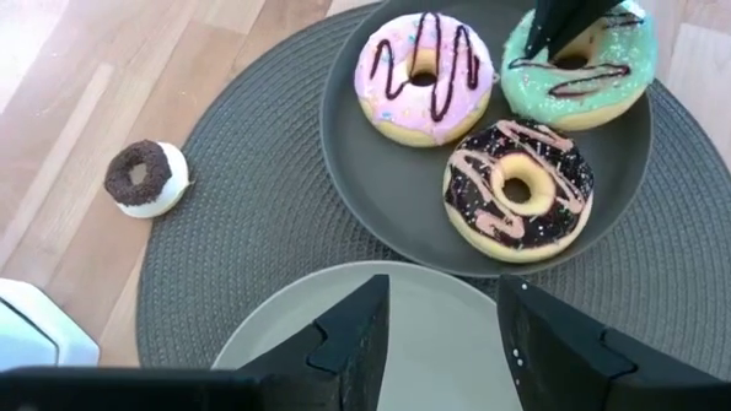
Starting above the pink donut located at [424, 76], does the gripper need to move right in the image to reach the small brown donut located at [145, 178]?
(A) yes (B) no
Answer: (B) no
Moving the pink donut located at [424, 76] only sideways to close the gap with the small brown donut located at [145, 178], does it go left or right?
(A) right (B) left
Answer: (B) left
